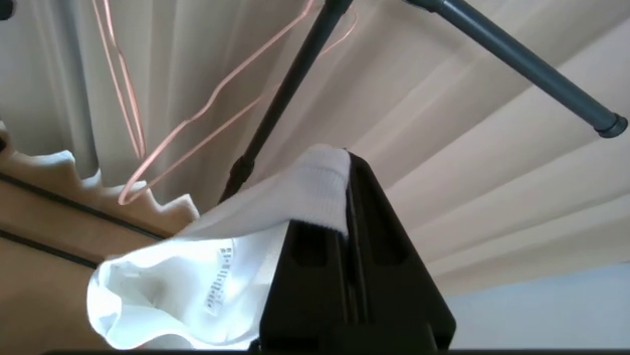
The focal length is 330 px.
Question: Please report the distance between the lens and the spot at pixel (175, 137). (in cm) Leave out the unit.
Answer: 88.5

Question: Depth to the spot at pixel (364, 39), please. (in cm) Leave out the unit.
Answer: 57.6

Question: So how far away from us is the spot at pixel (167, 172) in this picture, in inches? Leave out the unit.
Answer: 40.7

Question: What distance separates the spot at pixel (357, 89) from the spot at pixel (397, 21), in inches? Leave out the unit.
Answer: 6.1

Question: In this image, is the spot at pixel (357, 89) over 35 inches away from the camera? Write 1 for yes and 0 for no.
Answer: 0

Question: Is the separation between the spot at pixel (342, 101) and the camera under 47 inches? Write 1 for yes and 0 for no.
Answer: 1

